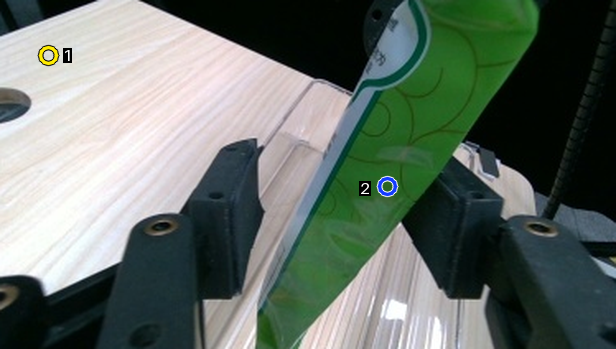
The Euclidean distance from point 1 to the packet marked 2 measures 43 centimeters.
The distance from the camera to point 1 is 37 centimeters.
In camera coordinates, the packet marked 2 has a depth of 8 centimeters.
